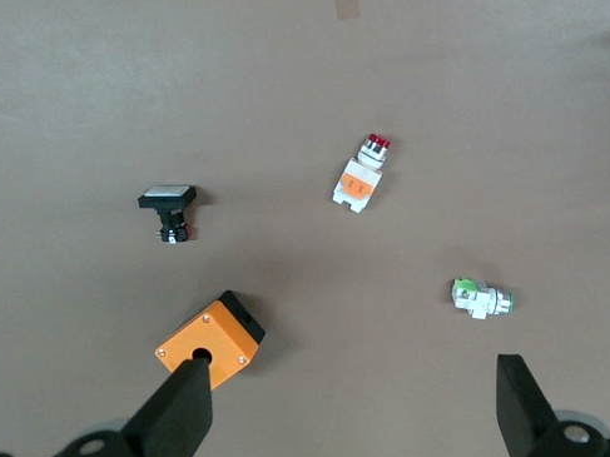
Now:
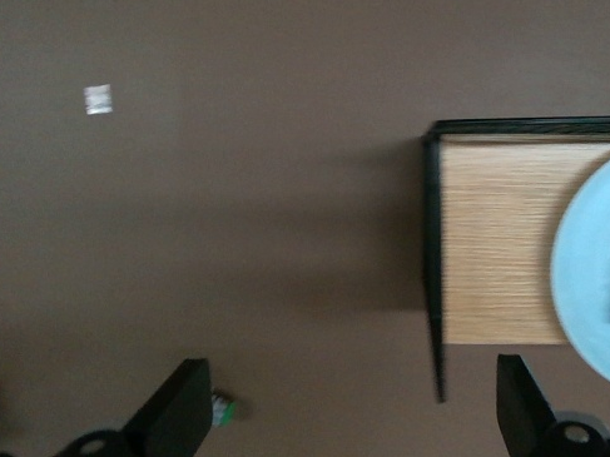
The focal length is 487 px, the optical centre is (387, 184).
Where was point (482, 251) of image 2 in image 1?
out of view
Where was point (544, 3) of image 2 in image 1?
out of view
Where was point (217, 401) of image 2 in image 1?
[496, 293]
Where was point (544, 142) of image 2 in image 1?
out of view
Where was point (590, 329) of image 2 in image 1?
out of view
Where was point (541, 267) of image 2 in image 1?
out of view
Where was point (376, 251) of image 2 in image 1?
out of view
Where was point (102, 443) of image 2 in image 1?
on the gripper
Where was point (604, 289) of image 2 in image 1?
out of view
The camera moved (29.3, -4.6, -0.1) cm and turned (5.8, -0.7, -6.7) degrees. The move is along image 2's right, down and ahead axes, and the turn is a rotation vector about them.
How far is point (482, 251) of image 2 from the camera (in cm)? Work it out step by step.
In image 1: out of view, so can't triangulate
Depth ≈ 34.1 cm
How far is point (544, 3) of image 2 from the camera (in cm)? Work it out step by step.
In image 1: out of view, so can't triangulate
Depth ≈ 48.8 cm
